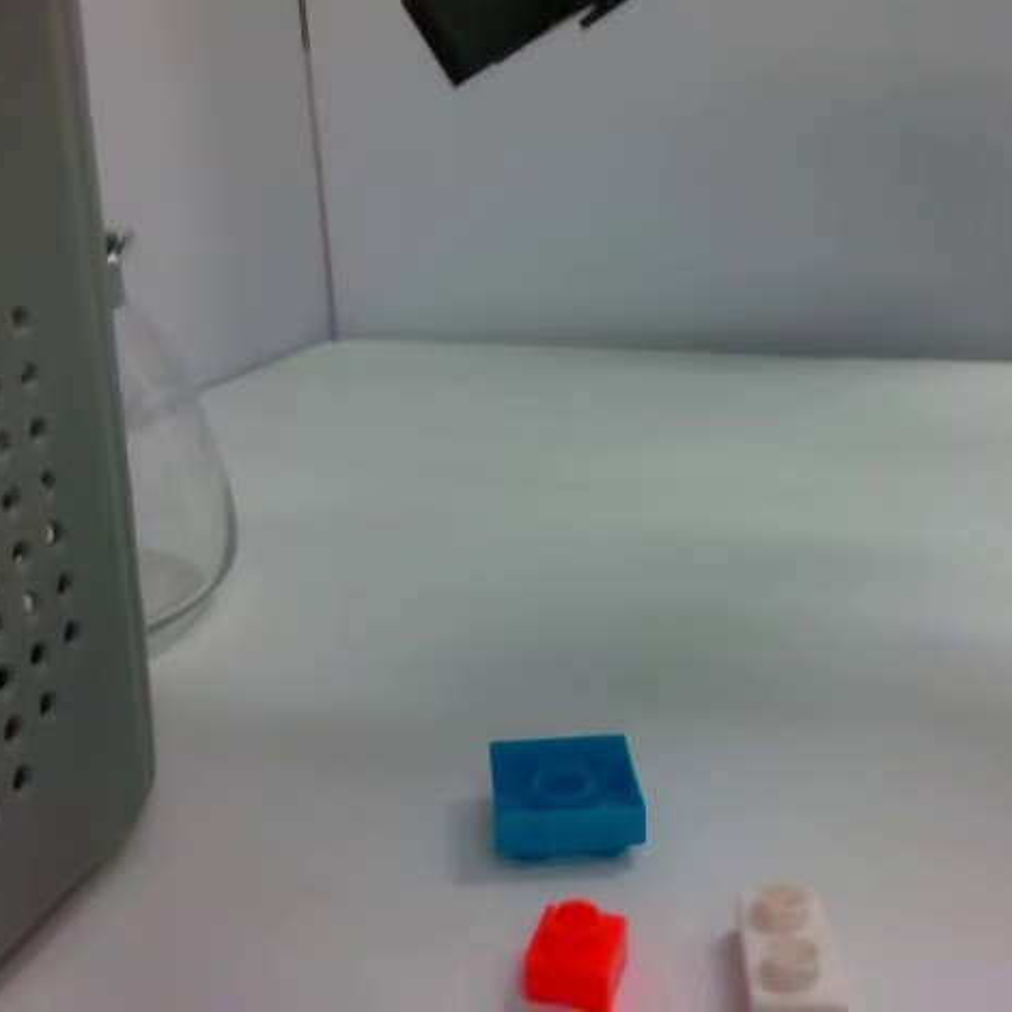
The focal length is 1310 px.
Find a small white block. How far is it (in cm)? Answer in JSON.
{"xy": [793, 963], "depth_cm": 22.6}
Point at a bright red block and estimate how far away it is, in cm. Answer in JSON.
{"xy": [578, 952], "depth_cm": 23.5}
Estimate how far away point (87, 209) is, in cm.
25.0
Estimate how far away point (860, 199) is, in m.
0.698
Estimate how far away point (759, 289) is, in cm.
72.9
